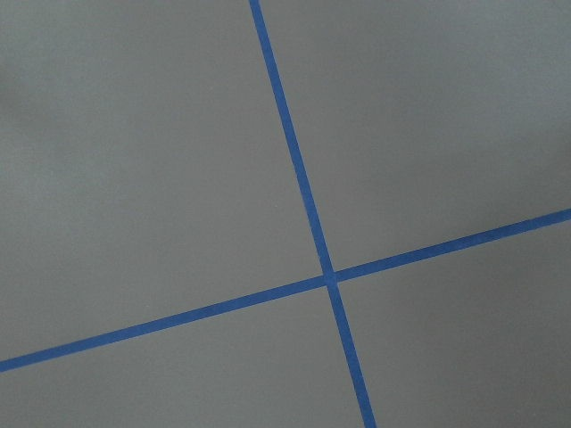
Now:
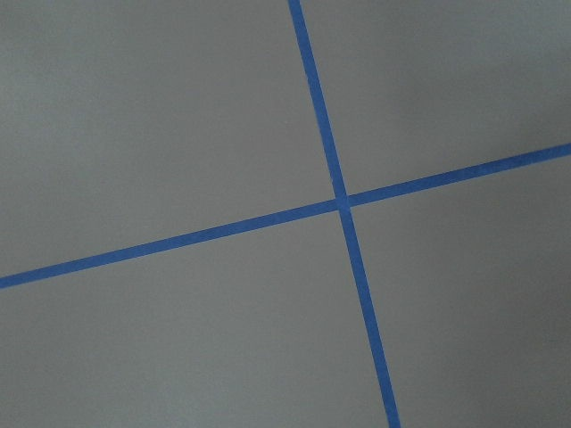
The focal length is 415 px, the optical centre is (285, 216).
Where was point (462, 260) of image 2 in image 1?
[447, 332]
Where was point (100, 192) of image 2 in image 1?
[107, 274]
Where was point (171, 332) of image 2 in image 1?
[169, 410]
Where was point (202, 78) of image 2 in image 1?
[201, 170]
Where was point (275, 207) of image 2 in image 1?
[267, 284]
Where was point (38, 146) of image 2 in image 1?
[54, 234]
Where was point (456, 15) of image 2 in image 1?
[422, 110]
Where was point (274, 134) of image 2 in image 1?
[265, 217]
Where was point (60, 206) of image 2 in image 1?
[69, 288]
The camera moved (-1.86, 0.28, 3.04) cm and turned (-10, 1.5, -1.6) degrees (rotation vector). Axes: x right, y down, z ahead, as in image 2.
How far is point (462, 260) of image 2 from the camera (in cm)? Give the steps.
In image 1: (447, 332)
Lens distortion: small
With the camera's turn undone = (447, 332) rotated by (10, -1.5, 1.6) degrees = (427, 260)
Shift in x = 427 - 462 = -35 px
Pixels from centre = 427 - 285 = 142 px
Depth = (focal length × move right - pixels from centre × move ahead) / shift = (415 × (-1.86) - 142 × 3.04) / (-35) = (-771.9 - 431.68) / (-35) = -1203.58 / (-35) = 34.4 cm
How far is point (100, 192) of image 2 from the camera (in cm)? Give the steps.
In image 1: (107, 274)
Lens distortion: small
With the camera's turn undone = (107, 274) rotated by (10, -1.5, 1.6) degrees = (95, 196)
Shift in x = 95 - 100 = -5 px, too small to triangulate
Depth by eye ≈ 36.6 cm
